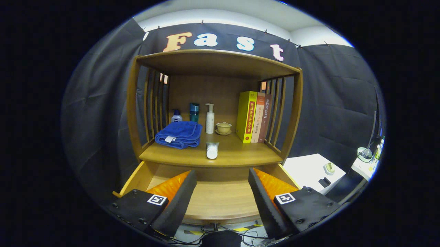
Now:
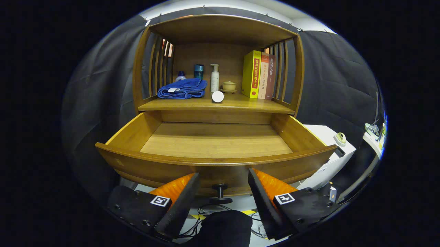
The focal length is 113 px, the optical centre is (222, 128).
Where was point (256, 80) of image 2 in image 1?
[250, 125]
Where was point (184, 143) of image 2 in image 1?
hidden
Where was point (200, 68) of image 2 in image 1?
[195, 108]
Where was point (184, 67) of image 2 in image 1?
[180, 103]
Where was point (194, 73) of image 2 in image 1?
[189, 113]
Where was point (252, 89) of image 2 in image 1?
[246, 134]
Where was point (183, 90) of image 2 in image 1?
[179, 141]
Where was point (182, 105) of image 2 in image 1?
[179, 162]
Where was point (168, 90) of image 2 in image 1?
[165, 138]
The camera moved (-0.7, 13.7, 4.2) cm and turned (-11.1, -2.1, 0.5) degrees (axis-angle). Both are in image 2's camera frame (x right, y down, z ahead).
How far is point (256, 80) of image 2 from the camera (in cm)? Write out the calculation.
Same point in image 1: (250, 125)
Lens distortion: too large to triangulate
Estimated depth: about 45.7 cm
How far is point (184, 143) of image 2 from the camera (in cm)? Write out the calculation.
Same point in image 1: hidden, so can't triangulate
Estimated depth: about 33.5 cm
